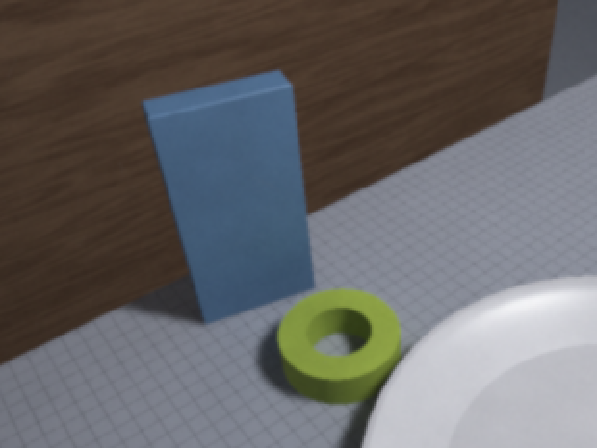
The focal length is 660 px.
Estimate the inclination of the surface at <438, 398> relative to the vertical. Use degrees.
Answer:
67
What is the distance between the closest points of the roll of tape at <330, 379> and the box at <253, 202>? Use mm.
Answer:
22
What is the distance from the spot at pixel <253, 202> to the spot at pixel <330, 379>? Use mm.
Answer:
93
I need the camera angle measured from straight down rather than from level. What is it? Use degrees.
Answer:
52
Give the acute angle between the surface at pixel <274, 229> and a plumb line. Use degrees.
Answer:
0
